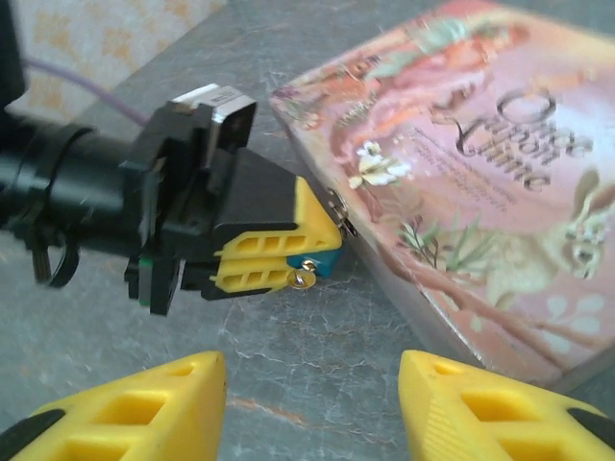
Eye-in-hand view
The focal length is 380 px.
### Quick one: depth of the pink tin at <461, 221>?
Maybe 16.7 centimeters.

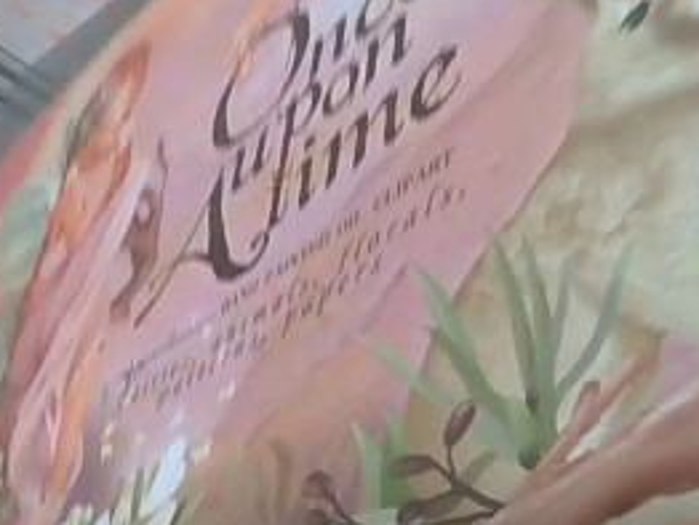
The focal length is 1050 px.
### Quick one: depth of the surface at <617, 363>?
Maybe 9.1 centimeters.

